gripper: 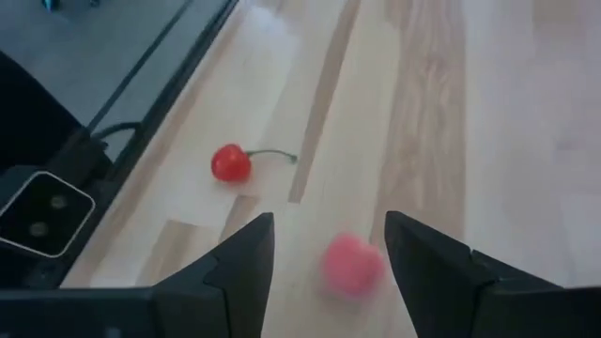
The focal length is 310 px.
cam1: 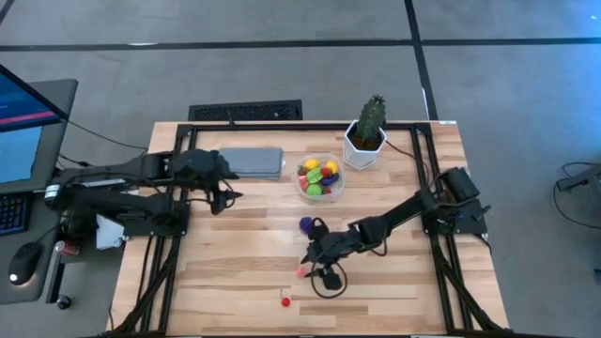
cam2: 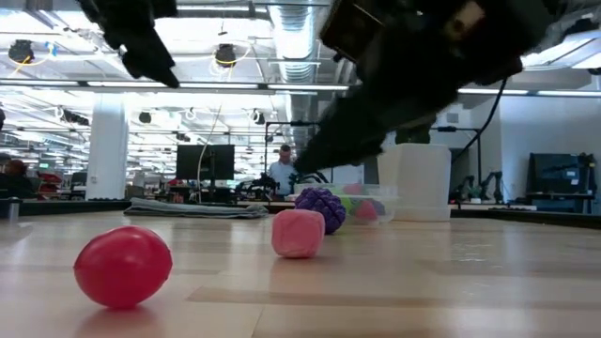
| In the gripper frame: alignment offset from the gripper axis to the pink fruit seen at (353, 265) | right 1.2 cm, down 2.9 cm |
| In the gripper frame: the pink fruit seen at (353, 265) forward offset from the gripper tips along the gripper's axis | 1.4 cm |
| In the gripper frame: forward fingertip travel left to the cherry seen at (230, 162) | 8.4 cm |
